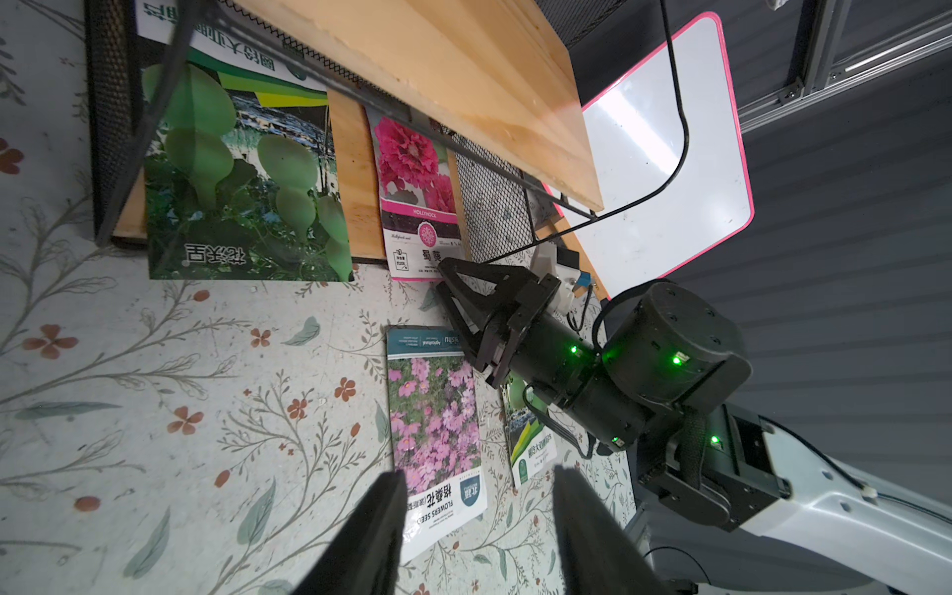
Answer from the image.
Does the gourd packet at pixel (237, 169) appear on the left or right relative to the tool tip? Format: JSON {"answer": "left"}
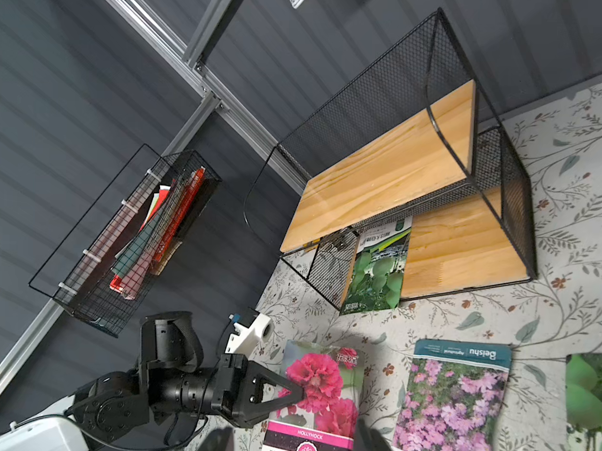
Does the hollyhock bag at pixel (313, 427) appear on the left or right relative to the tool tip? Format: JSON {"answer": "right"}
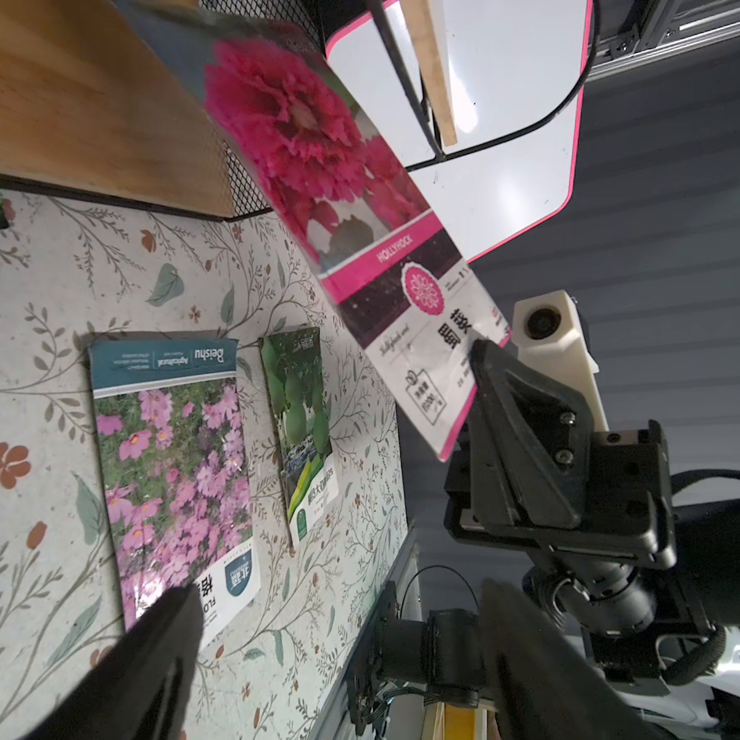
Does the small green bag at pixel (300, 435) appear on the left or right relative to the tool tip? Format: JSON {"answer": "left"}
